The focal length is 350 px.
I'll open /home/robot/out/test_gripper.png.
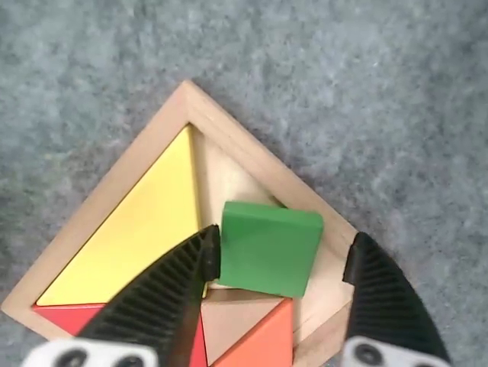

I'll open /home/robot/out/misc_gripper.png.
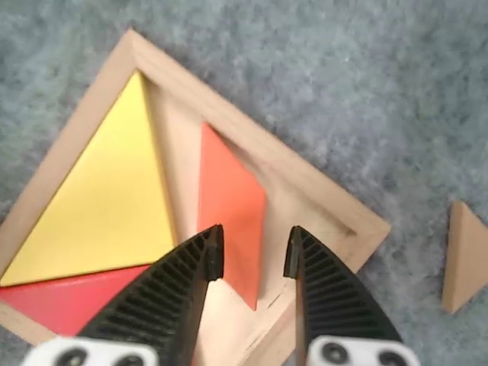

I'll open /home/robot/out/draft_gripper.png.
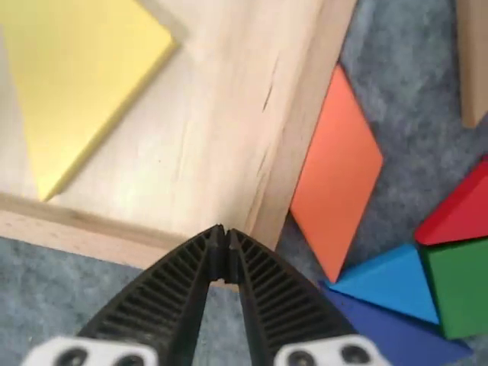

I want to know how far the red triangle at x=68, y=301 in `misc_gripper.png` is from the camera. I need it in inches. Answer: 5.5
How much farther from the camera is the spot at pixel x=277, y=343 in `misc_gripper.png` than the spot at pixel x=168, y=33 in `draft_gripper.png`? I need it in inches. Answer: 1.4
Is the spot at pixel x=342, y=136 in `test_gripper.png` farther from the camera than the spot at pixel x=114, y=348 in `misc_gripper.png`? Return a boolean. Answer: True
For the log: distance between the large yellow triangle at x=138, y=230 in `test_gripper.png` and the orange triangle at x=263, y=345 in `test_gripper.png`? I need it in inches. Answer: 2.9
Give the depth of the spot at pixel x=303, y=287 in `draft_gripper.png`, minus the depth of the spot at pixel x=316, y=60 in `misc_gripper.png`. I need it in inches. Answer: -1.6
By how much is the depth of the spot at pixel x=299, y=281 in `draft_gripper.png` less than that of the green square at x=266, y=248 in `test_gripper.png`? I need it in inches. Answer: 0.9
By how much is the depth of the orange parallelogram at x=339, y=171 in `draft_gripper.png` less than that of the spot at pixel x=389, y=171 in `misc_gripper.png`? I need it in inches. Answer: 1.0
